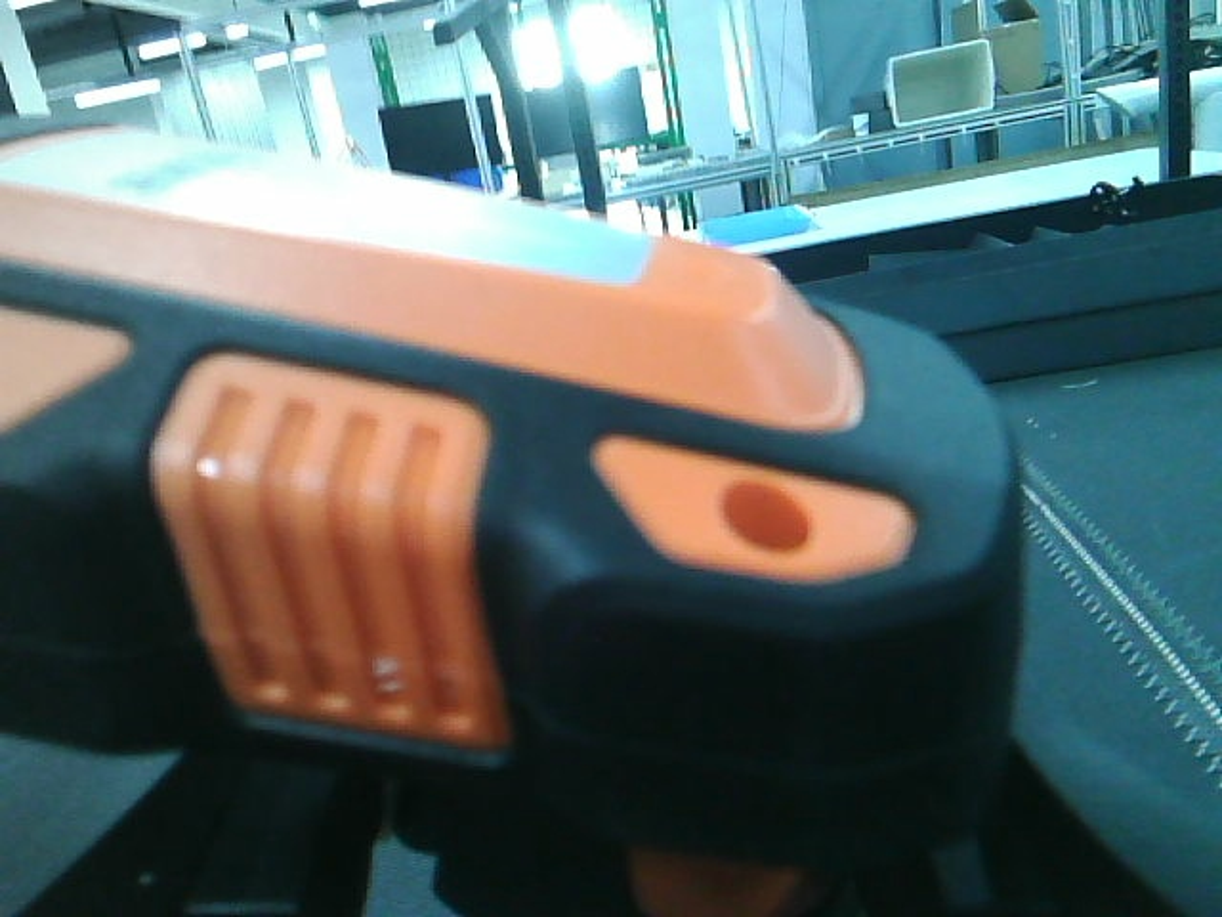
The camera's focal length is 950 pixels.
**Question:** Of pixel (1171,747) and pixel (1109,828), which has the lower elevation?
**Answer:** pixel (1171,747)

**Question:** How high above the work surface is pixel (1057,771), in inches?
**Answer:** approx. 6 inches

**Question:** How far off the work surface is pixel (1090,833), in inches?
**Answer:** approx. 6 inches

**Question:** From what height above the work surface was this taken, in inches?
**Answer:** approx. 9 inches

